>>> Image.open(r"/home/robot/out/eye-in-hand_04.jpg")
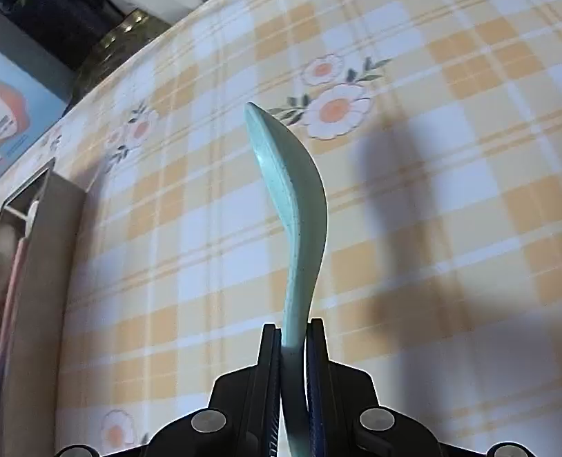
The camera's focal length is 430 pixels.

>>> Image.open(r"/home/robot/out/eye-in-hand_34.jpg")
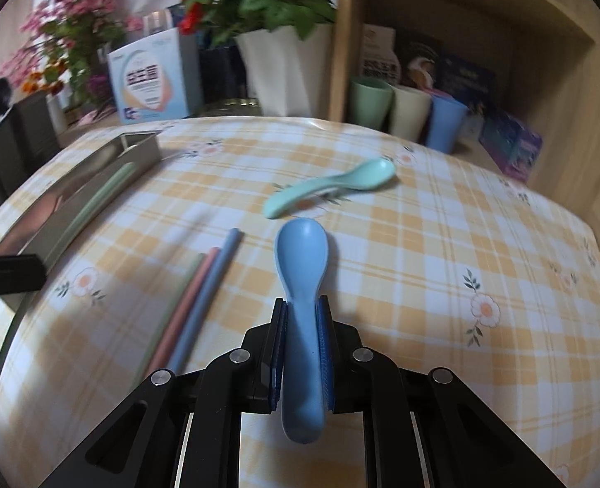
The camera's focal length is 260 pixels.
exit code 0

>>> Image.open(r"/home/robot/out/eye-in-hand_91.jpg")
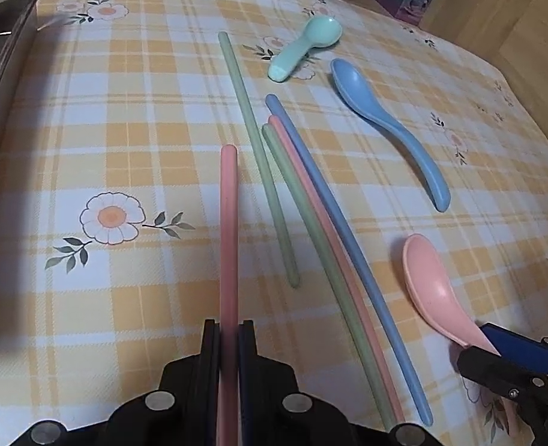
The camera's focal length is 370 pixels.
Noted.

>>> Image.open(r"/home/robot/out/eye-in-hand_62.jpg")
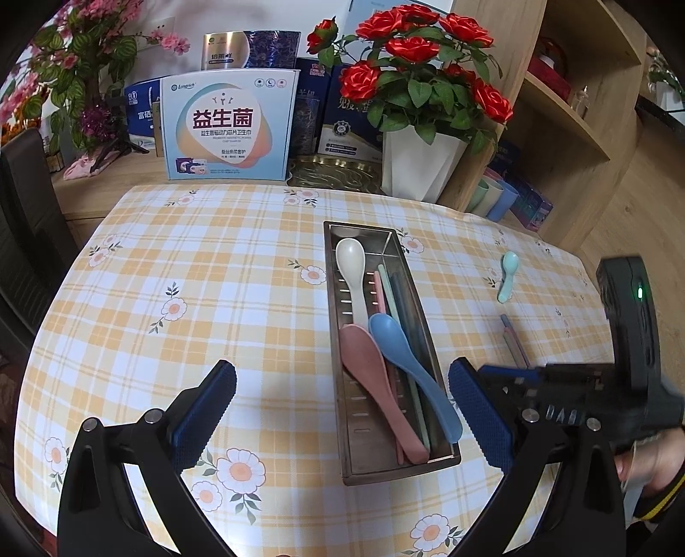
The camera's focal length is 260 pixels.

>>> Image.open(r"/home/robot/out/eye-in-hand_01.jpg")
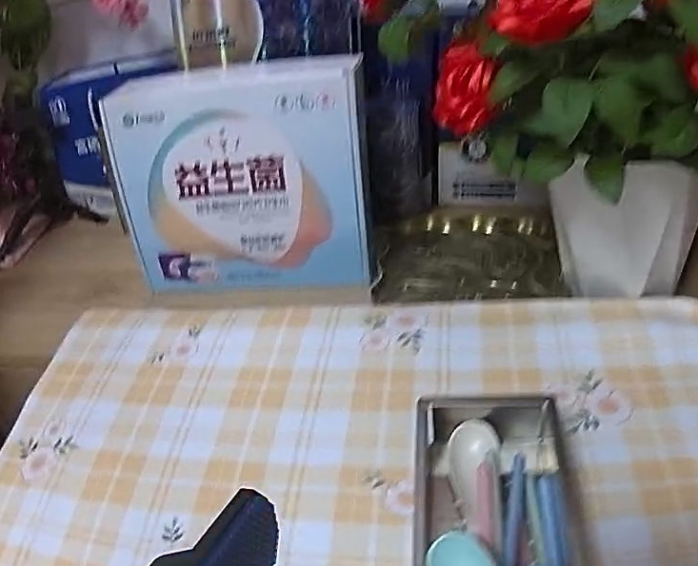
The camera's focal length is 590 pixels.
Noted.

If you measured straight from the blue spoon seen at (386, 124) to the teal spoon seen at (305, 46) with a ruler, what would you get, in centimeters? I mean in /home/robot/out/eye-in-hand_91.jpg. Between the blue spoon seen at (386, 124) and the teal spoon seen at (305, 46), the distance is 9.6 centimetres.
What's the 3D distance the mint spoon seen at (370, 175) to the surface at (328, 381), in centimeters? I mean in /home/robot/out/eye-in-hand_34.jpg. The real-world distance between the mint spoon seen at (370, 175) and the surface at (328, 381) is approximately 21.9 centimetres.
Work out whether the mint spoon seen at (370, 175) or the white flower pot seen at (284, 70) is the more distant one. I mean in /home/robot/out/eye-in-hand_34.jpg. Out of the mint spoon seen at (370, 175) and the white flower pot seen at (284, 70), the one further from the camera is the white flower pot.
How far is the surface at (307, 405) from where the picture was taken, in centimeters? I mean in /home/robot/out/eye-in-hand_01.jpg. From where the picture was taken, the surface at (307, 405) is about 46.6 centimetres away.
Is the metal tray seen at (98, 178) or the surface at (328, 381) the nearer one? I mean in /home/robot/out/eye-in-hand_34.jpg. Between the metal tray seen at (98, 178) and the surface at (328, 381), the lens is nearest to the surface at (328, 381).
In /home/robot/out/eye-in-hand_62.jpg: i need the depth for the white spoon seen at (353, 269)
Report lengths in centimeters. Relative to the camera, the white spoon seen at (353, 269) sits at a depth of 31.6 centimetres.
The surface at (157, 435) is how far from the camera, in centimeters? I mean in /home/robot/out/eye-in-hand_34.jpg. The estimated depth of the surface at (157, 435) from the camera is 4.4 centimetres.
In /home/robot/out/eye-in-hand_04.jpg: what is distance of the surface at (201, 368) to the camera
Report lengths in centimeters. The picture puts the surface at (201, 368) at a depth of 18.9 centimetres.
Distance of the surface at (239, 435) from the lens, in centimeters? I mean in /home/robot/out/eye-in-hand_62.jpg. The surface at (239, 435) has a depth from the camera of 18.0 centimetres.
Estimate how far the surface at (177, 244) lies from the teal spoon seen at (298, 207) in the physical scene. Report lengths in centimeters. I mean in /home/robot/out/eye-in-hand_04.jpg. A string stretched from the teal spoon seen at (298, 207) to the surface at (177, 244) would measure 13.0 centimetres.
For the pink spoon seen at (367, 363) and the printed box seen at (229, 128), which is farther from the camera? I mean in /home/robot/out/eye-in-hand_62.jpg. Between the pink spoon seen at (367, 363) and the printed box seen at (229, 128), the object deeper in the scene is the printed box.
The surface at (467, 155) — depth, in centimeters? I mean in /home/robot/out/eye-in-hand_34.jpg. From the lens, the surface at (467, 155) is about 42.2 centimetres away.
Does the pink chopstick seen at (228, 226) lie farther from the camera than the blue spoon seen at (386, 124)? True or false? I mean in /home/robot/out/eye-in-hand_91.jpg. false
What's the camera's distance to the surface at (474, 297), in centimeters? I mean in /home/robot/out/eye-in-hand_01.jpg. The depth of the surface at (474, 297) is 60.4 centimetres.
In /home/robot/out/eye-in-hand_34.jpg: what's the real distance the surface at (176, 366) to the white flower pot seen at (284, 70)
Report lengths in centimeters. The segment joining the surface at (176, 366) and the white flower pot seen at (284, 70) has a length of 38.9 centimetres.
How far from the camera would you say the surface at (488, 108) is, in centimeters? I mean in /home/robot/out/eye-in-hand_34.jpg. Along the camera's viewing axis, the surface at (488, 108) is 44.1 centimetres out.
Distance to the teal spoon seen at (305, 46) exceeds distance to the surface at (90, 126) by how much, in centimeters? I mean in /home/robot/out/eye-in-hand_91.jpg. The depth of the teal spoon seen at (305, 46) exceeds that of the surface at (90, 126) by 9.7 centimetres.
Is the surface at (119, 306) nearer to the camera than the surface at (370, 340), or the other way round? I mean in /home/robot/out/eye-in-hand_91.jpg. Between the surface at (370, 340) and the surface at (119, 306), the one that comes first in depth is the surface at (119, 306).
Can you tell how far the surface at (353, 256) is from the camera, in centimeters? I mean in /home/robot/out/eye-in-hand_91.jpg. From the look of it, the surface at (353, 256) is 19.9 centimetres from the camera.
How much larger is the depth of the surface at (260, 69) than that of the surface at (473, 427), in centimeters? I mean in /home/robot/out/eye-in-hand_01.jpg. The extra depth of the surface at (260, 69) over the surface at (473, 427) is 16.5 centimetres.
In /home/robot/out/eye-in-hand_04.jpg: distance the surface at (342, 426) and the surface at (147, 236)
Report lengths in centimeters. A straight line from the surface at (342, 426) to the surface at (147, 236) would be 20.5 centimetres long.
